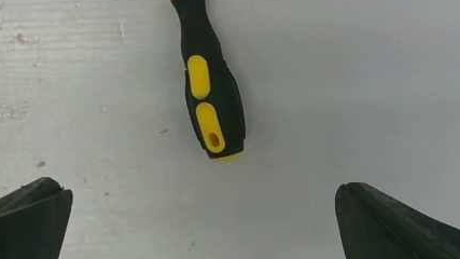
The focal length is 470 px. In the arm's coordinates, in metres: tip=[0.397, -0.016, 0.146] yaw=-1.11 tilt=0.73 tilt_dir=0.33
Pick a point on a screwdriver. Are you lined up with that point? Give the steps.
Screwdriver: pixel (211, 90)
Going straight down, the gripper lands at: (177, 125)
Gap right in the picture ≈ 0.018 m
Gap up in the picture ≈ 0.022 m
Picture right, in the arm's axes = (cos(yaw), sin(yaw)) = (cos(-1.11), sin(-1.11)) = (0.445, -0.896)
Picture up, in the arm's axes = (-sin(yaw), cos(yaw)) = (0.896, 0.445)
Move = gap right × picture right + gap up × picture up = 0.018 × (0.445, -0.896) + 0.022 × (0.896, 0.445) = (0.028, -0.006) m
Target = tip + move = (0.397, -0.016) + (0.028, -0.006) = (0.425, -0.022) m
Distance to move = √(0.028² + (-0.006)²) = 0.029 m
Lined up (within 0.02 m)? 0.029 ≥ 0.02, so no
